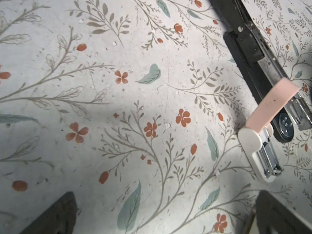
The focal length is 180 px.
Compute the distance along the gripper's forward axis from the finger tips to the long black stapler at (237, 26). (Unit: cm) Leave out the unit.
17.2
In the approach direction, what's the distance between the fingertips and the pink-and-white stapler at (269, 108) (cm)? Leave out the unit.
8.0
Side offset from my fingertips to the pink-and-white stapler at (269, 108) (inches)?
right: 3.7
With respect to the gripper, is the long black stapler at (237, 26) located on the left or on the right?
right
